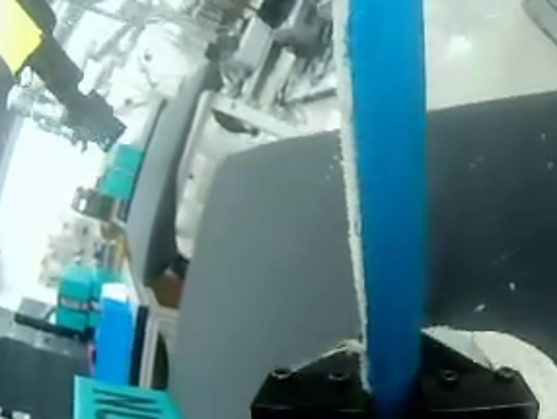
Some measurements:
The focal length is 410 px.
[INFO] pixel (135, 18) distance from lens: 183.8 centimetres
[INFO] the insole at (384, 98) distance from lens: 6.1 centimetres
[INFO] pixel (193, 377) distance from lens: 51.2 centimetres
